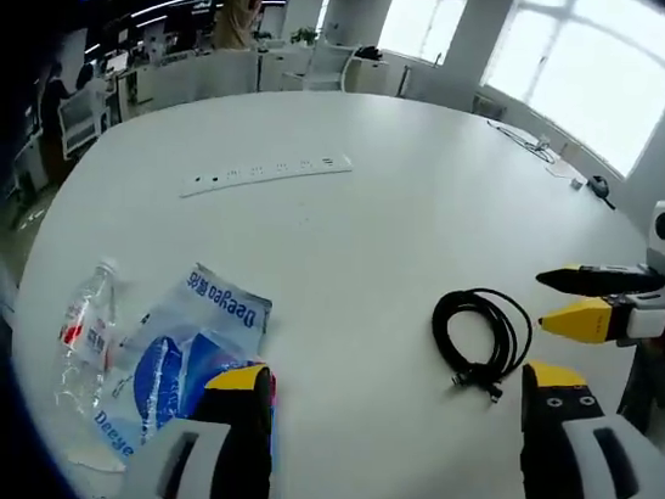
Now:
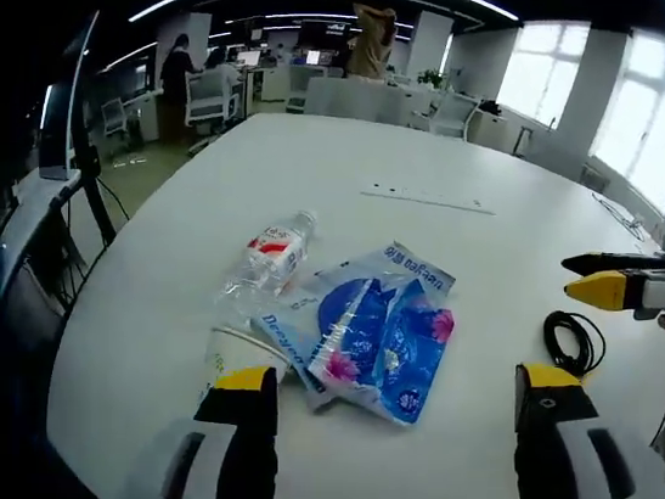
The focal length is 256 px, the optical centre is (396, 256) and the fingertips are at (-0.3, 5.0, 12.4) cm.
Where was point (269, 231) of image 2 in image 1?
[70, 310]
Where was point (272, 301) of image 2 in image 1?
[99, 390]
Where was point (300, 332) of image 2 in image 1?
[128, 423]
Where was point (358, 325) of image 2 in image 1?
[164, 403]
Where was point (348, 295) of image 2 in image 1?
[151, 364]
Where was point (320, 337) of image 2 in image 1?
[142, 424]
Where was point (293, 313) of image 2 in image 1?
[117, 401]
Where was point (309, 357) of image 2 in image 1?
[140, 450]
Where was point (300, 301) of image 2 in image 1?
[118, 384]
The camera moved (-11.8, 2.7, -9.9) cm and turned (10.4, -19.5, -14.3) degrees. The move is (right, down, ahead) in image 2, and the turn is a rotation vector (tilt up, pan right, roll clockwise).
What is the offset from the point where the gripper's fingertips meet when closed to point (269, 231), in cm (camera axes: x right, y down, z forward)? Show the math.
Same point in image 1: (70, 310)
Lens distortion: too large to triangulate
Depth ≈ 25.8 cm
Right of the camera ≈ -14.1 cm
Down from the camera ≈ -2.8 cm
From the fingertips = (right, down, depth) − fingertips = (-14.1, -2.8, 25.8) − (-0.3, 5.0, 12.4) = (-13.8, -7.8, 13.4) cm
Between the fingers? no
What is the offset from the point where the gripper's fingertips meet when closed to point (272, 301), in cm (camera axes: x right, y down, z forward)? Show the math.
Same point in image 1: (99, 390)
Lens distortion: too large to triangulate
Depth ≈ 24.0 cm
Right of the camera ≈ -12.8 cm
Down from the camera ≈ 4.6 cm
From the fingertips = (right, down, depth) − fingertips = (-12.8, 4.6, 24.0) − (-0.3, 5.0, 12.4) = (-12.5, -0.4, 11.6) cm
Between the fingers? no
